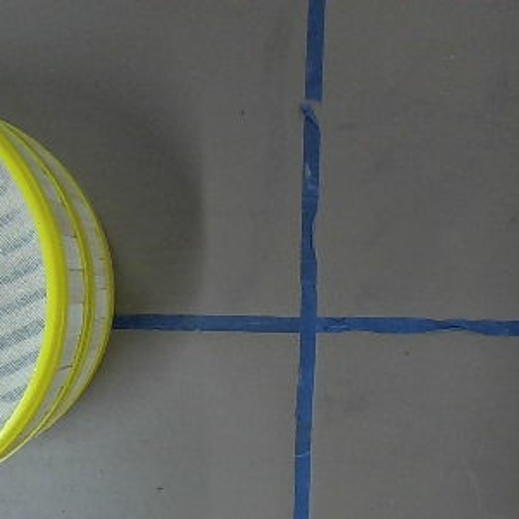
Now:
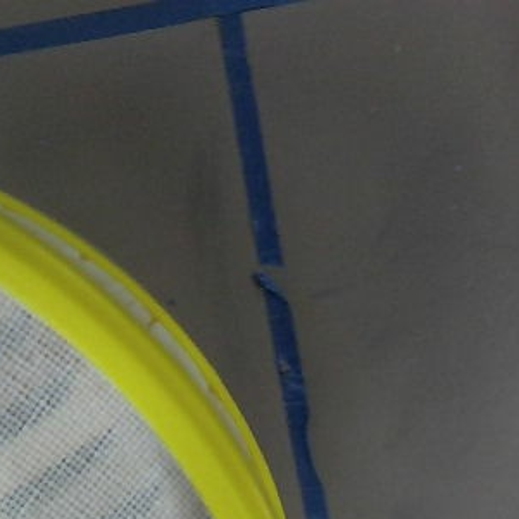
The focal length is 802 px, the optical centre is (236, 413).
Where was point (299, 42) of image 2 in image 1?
out of view
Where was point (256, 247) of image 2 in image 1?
[305, 86]
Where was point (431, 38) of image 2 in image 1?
out of view
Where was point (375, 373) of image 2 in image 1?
[367, 189]
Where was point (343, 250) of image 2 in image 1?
[363, 100]
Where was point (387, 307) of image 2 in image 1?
[384, 145]
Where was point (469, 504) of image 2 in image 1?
[413, 294]
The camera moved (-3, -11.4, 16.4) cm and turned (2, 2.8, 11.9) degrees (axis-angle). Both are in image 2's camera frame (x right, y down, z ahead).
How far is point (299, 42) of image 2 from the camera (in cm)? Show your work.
Match in image 1: out of view, so can't triangulate
Depth ≈ 31.7 cm
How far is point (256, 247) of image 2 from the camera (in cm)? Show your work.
Match in image 1: (305, 86)
Lens distortion: small
With the camera's turn undone = (305, 86) rotated by (-2, -2.8, -11.9) degrees = (200, 115)
Parallax in y = 115 − 247 = -132 px
Pixels from centre = 115 − 413 = -298 px
Depth = (focal length × move down − pixels from centre × move ahead) / parallax = (802 × (-11.4) − (-298) × 16.4) / (-132) = (-9142.8 − (-4887.2)) / (-132) = -4255.6 / (-132) = 32.2 cm
